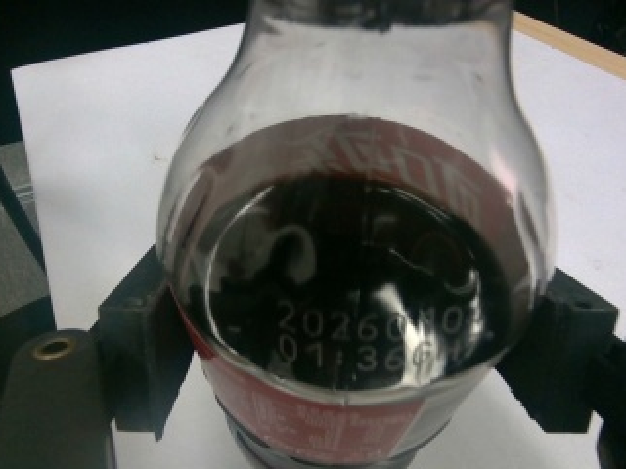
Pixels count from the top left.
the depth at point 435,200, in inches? 2.5 in
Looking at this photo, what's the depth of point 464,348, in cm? 6.3 cm
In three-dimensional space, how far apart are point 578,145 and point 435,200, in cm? 32.4 cm
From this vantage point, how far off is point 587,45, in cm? 44.7 cm
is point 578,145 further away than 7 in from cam yes
